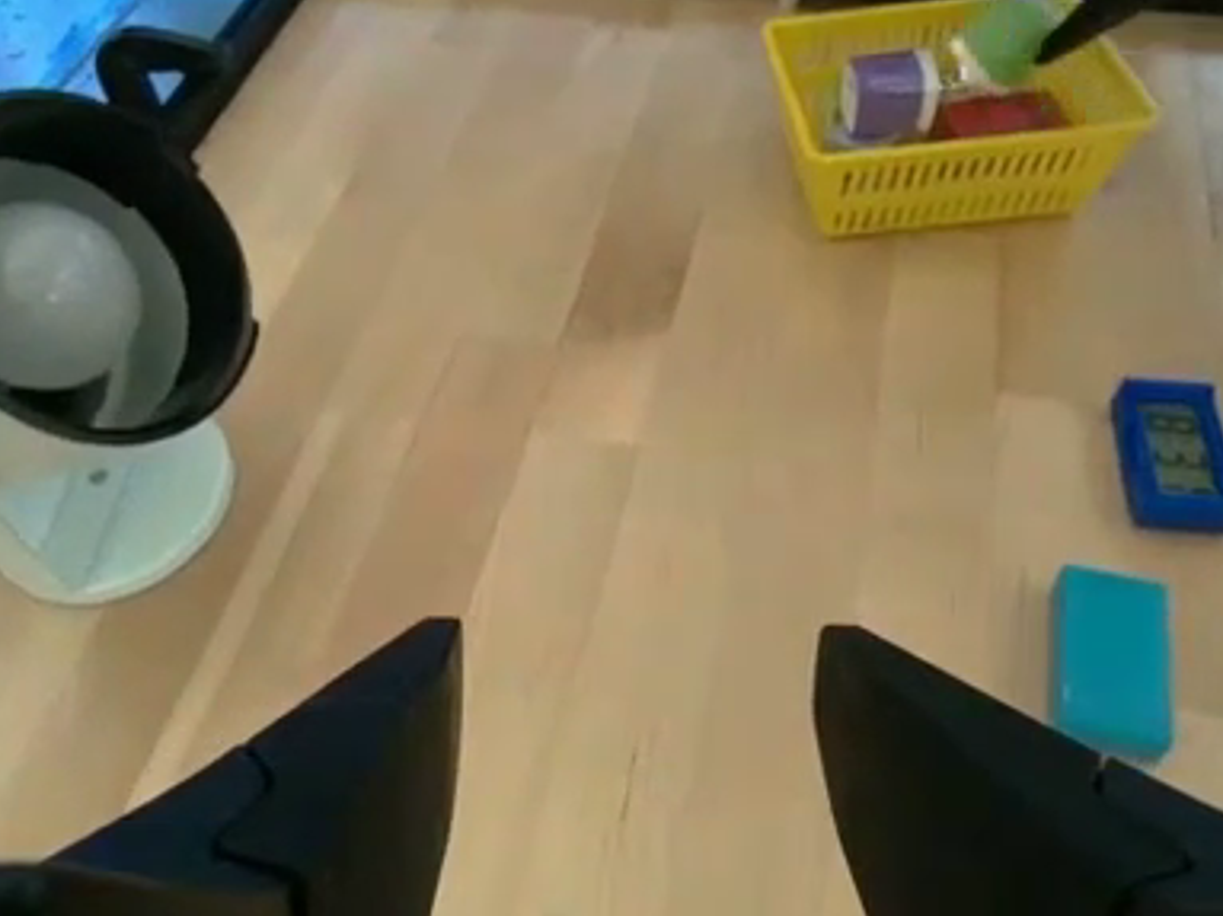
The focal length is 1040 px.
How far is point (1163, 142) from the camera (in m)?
0.52
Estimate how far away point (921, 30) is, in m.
0.51
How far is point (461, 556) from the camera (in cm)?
40.7
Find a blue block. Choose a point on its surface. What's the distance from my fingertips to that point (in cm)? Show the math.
Where the fingertips would meet: pixel (635, 666), depth ~ 11.0 cm
Blue block: pixel (1116, 716), depth ~ 33.2 cm
Forward = object depth - fingertip depth = 33.2 - 11.0 = 22.2 cm
Right of the fingertips ~ 17.6 cm
Down from the fingertips ~ 5.6 cm
Distance = sqrt(forward**2 + right**2 + down**2) = sqrt(22.2**2 + 17.6**2 + 5.6**2) = 28.9 cm
